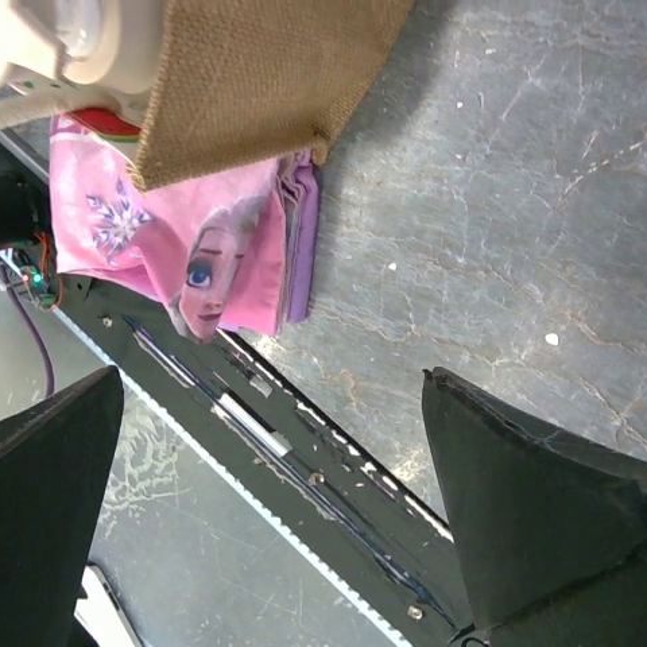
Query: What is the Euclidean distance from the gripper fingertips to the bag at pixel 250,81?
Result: Around 132 millimeters
